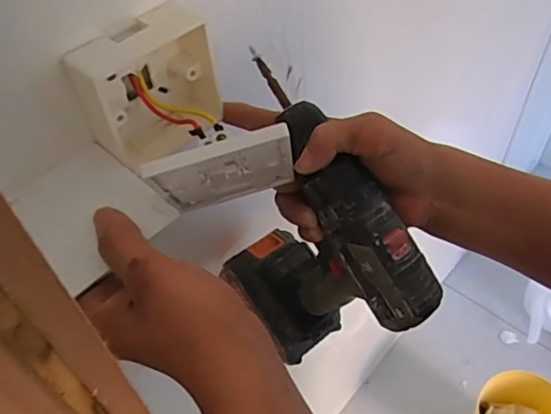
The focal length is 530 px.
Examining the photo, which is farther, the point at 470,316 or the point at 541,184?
the point at 470,316

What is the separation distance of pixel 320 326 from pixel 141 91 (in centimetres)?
26.3

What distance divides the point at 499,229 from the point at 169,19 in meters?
0.273

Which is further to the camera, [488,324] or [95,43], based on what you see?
[488,324]

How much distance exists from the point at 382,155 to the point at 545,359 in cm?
148.0

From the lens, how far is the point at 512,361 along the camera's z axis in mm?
1539

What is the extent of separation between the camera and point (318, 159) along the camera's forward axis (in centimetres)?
34.7

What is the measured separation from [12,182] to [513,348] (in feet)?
5.132

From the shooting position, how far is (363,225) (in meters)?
0.351

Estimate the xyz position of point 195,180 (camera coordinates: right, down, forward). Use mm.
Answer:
(-49, -17, 337)

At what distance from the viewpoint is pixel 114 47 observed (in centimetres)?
32.8

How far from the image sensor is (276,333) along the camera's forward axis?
50.9cm

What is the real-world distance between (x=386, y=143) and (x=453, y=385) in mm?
1364

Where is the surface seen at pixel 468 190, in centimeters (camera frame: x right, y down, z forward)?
(14.0, -1.2, 37.6)

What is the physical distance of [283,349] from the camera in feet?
1.684

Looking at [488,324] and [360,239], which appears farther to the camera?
[488,324]

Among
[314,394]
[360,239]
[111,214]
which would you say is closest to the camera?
[111,214]

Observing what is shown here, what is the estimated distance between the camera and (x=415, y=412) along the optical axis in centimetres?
145.6

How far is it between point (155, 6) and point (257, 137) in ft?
0.399

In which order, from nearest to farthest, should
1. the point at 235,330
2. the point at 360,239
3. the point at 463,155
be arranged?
the point at 235,330 < the point at 360,239 < the point at 463,155

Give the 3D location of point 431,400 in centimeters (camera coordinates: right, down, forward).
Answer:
(44.4, 54.6, 147.8)

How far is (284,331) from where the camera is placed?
0.503 meters

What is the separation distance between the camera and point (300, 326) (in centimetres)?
49.0
